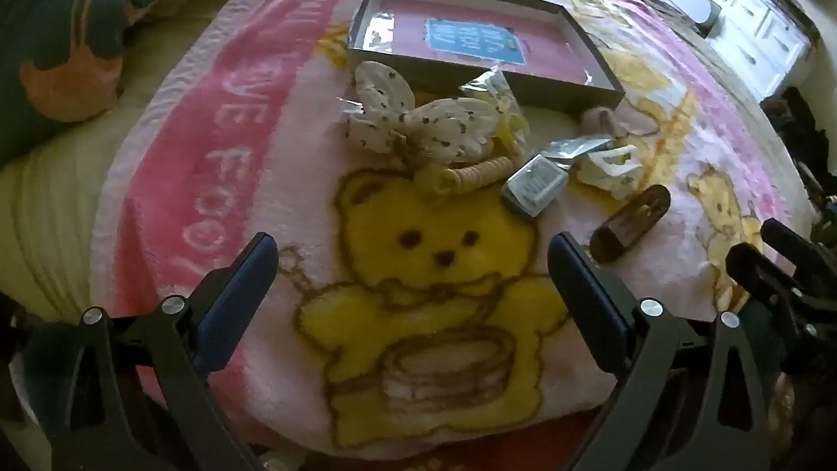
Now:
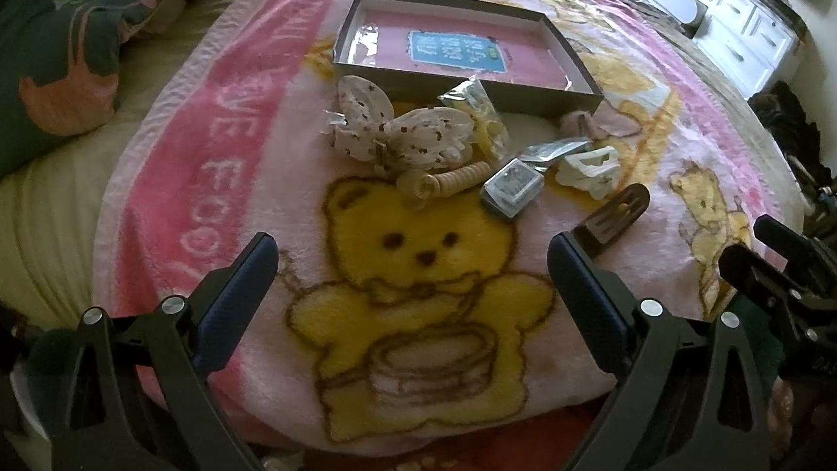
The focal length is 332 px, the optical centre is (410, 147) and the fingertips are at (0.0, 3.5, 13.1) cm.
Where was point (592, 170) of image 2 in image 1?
[614, 169]
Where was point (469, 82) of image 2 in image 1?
[491, 73]
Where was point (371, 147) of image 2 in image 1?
[388, 138]
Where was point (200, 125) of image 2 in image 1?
[206, 112]
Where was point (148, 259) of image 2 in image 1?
[149, 254]
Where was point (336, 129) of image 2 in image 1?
[350, 118]
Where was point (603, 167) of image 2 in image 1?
[626, 166]
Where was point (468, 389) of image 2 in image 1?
[483, 395]
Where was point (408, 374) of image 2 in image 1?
[422, 380]
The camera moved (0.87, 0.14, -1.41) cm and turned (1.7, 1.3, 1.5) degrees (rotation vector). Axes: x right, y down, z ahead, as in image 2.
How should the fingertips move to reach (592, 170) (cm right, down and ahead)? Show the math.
Match in image 1: (614, 169)
Lens distortion: too large to triangulate
Depth ~ 26.3 cm
Right of the camera ~ 16.1 cm
Down from the camera ~ 2.1 cm
From the fingertips = (right, down, depth) - fingertips = (16.1, 2.1, 26.3) - (0.0, 3.5, 13.1) = (16.1, -1.4, 13.2) cm
If I closed now, would that point be between the fingertips? no
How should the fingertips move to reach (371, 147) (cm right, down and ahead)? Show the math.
Match in image 1: (388, 138)
Lens distortion: small
Corrected for the turn = (388, 138) rotated by (-1.7, -1.3, -1.5) degrees = (380, 149)
Shift in x = 380 - 371 = 9 px, too small to triangulate
Depth ~ 24.6 cm
Right of the camera = (x - centre x) * depth / focal length = (371 - 410) * 24.6 / 332 = -2.9 cm
Down from the camera = (y - centre y) * depth / focal length = (147 - 147) * 24.6 / 332 = 0.0 cm
From the fingertips = (right, down, depth) - fingertips = (-2.9, 0.0, 24.6) - (0.0, 3.5, 13.1) = (-2.9, -3.5, 11.5) cm
If I closed now, would that point be between the fingertips? no
